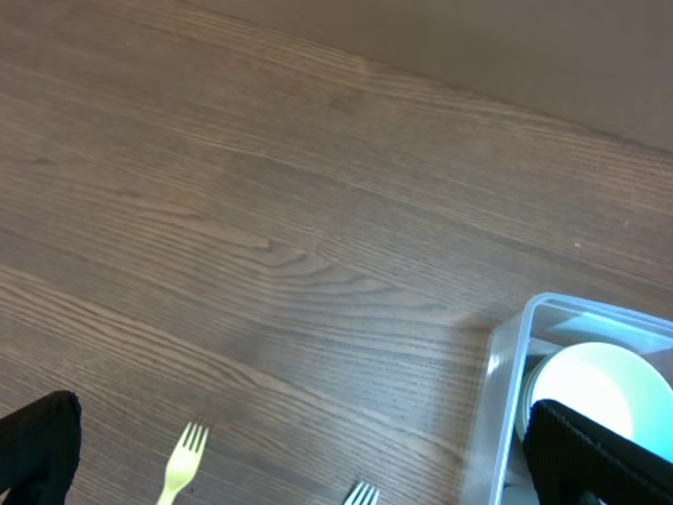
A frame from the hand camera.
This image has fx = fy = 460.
Input: Tell me the distance from the viewpoint to pixel (196, 392).
Output: 41.1 cm.
Input: Depth of pixel (91, 247) from the viewer?
Output: 44.6 cm.
Input: Checking: how far is pixel (330, 112) from my camera right now?
Output: 51.6 cm.
Input: Which is further into the scene, pixel (41, 386) or pixel (17, 150)?
Output: Pixel (17, 150).
